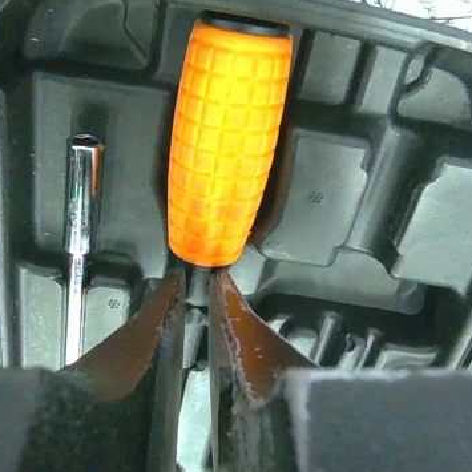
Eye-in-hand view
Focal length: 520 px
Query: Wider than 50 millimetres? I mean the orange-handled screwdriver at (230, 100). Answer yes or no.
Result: no
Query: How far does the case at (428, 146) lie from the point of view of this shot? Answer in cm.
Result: Around 13.7 centimetres.
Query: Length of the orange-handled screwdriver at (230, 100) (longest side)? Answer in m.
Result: Looks like 0.064 metres.
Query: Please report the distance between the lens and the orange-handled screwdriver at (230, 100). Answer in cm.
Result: Its depth is about 11.9 centimetres.
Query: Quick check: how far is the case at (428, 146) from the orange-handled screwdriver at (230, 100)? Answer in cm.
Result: Roughly 5.7 centimetres in a straight line.
